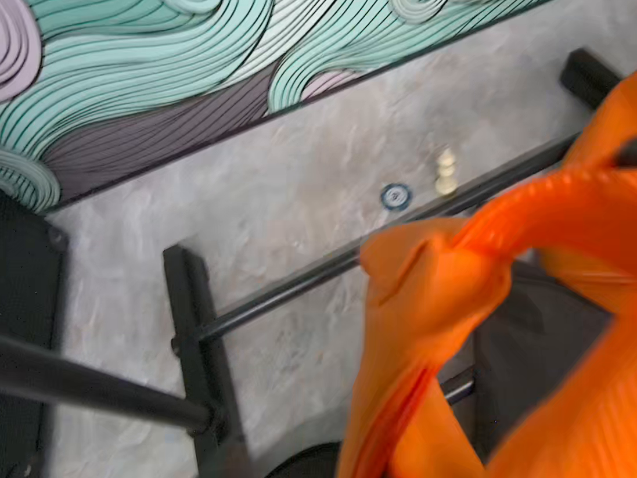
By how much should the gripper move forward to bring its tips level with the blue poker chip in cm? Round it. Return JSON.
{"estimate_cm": 40}
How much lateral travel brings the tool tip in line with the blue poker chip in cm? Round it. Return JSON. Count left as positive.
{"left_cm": -3}
